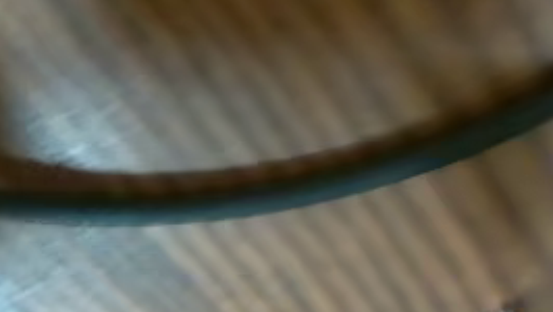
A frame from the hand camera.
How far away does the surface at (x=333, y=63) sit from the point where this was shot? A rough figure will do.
8 cm
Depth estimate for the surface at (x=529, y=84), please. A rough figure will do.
8 cm
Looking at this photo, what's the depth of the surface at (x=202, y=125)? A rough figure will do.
8 cm
